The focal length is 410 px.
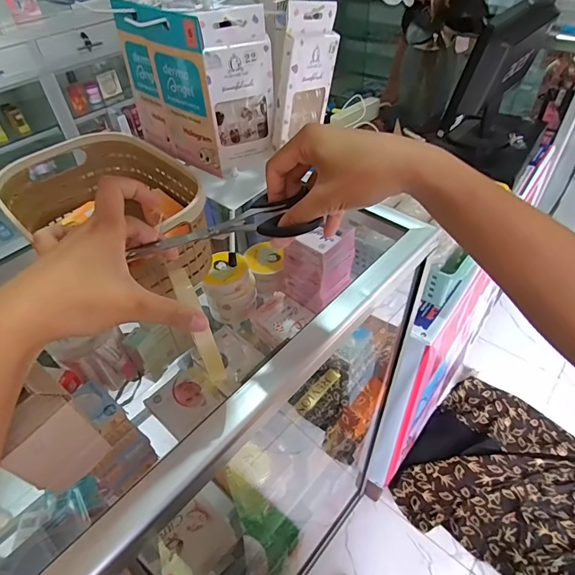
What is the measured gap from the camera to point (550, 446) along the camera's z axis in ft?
4.220

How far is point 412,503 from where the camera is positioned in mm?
1203

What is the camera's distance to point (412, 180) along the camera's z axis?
260 mm

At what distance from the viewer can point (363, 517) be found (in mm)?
1193

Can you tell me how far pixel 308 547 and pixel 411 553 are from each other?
30.4cm

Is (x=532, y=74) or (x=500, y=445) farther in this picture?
(x=532, y=74)

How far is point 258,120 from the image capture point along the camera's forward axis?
43.0cm

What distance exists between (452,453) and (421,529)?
25.2 cm

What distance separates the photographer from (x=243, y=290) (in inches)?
25.54

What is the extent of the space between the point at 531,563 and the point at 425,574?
286 mm

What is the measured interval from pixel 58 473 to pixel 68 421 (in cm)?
4.0

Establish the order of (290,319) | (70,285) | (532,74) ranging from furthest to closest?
1. (532,74)
2. (290,319)
3. (70,285)

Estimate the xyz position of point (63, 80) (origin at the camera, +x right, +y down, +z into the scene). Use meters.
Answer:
(-0.861, -0.797, 1.570)

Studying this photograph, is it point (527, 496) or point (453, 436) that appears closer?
point (527, 496)

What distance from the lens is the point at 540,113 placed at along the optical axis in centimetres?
107.6

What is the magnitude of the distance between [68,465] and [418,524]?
1.175 m

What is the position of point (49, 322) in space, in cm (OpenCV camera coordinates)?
(-13.2, 1.9, 22.7)

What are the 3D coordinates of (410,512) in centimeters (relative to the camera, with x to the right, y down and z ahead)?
(35.9, 65.9, 119.1)

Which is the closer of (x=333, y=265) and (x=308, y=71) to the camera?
(x=308, y=71)

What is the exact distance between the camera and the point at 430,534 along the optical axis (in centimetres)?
115.8

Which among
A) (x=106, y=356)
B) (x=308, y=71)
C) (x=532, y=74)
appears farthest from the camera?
(x=532, y=74)

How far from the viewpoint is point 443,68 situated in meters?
1.073

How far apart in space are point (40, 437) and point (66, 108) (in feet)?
5.471
